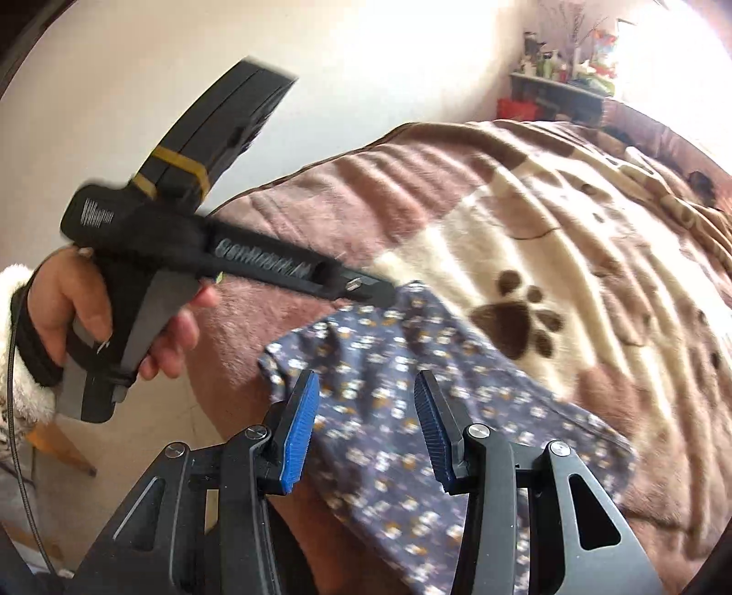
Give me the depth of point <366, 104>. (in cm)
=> The depth is 97 cm.
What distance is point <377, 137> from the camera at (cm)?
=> 111 cm from the camera.
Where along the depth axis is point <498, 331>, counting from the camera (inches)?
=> Roughly 11 in from the viewpoint.
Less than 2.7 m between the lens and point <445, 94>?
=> Yes
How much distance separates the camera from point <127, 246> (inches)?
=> The camera is 3 in from point <127, 246>.
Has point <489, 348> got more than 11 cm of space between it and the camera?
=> Yes
